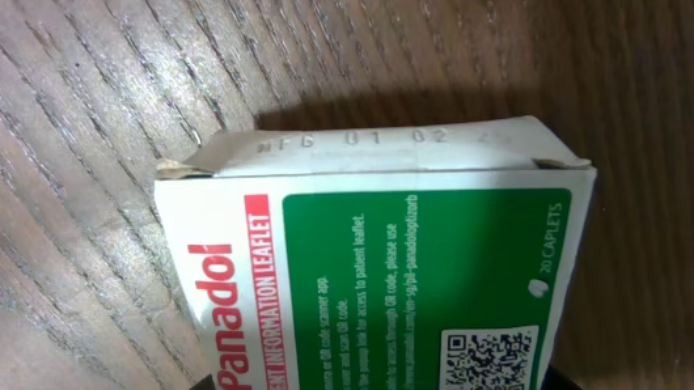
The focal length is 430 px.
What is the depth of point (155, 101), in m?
0.074
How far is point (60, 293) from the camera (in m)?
0.091
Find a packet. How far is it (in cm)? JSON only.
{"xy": [372, 242], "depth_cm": 5.1}
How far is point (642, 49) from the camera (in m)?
0.071
